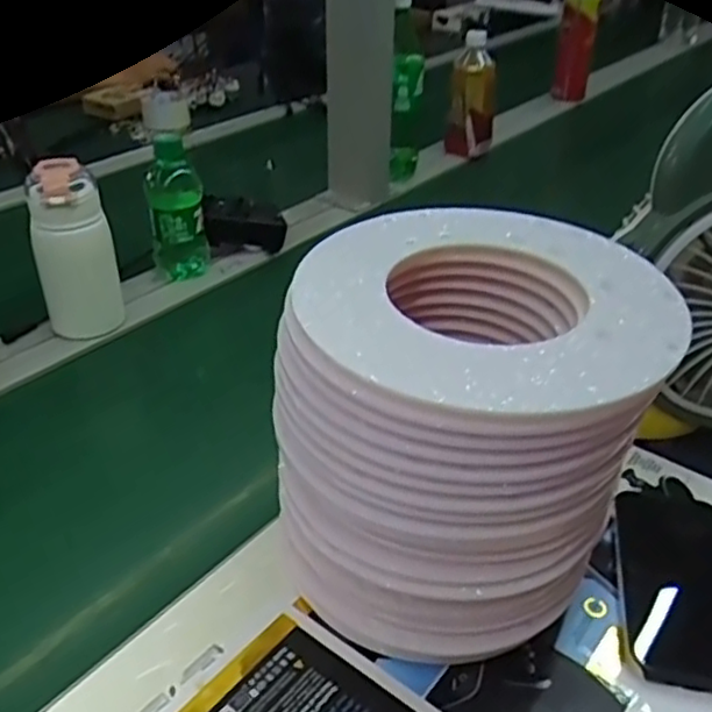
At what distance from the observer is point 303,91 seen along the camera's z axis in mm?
1643

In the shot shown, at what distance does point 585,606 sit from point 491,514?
19.4cm

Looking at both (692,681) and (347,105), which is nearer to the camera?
(692,681)

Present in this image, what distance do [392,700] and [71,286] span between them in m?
0.53

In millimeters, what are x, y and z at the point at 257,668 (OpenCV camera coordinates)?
(-59, 187, 453)

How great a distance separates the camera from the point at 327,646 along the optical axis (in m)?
0.47

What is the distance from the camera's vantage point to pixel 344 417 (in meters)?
0.35

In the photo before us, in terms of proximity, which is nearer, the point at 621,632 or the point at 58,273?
the point at 621,632

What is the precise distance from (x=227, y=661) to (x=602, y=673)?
0.23 m

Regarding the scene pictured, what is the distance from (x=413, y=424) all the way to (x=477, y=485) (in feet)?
0.14

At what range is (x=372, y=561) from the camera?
15.65 inches

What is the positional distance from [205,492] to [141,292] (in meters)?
0.28

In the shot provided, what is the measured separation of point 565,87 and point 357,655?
1.51m

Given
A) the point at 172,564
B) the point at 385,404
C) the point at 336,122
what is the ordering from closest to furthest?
the point at 385,404
the point at 172,564
the point at 336,122

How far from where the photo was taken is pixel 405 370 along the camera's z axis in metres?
0.37

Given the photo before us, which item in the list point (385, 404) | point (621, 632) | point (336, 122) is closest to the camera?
point (385, 404)

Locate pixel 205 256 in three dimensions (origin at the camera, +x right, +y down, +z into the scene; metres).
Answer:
(-0.182, -0.120, 0.914)

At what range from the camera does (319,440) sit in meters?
0.37

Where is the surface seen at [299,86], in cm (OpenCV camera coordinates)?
(-12.3, -58.8, 165.2)

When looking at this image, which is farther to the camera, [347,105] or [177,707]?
[347,105]

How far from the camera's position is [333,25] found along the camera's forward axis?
1.02 m

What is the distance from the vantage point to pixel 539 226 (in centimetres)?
46.8

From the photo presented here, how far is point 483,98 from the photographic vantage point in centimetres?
127.0
